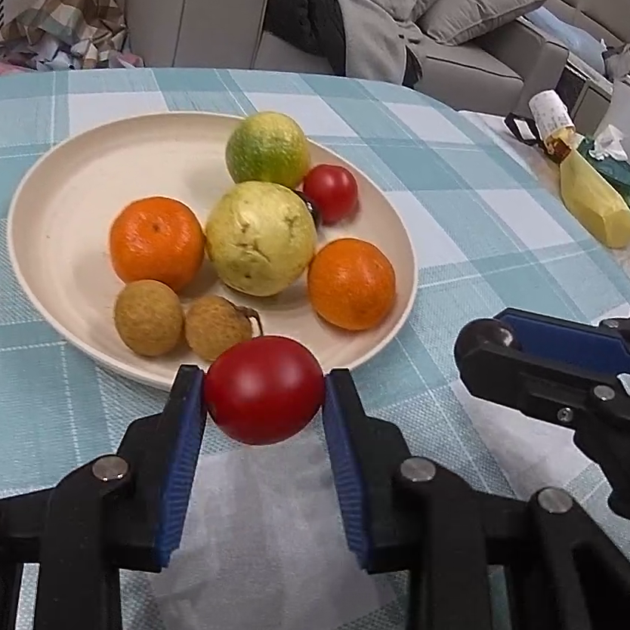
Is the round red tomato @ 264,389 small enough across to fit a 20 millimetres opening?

nope

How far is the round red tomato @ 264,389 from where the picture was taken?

roughly 11 centimetres

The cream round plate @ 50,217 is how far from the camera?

roughly 21 centimetres

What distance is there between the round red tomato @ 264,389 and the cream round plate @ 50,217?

roughly 16 centimetres

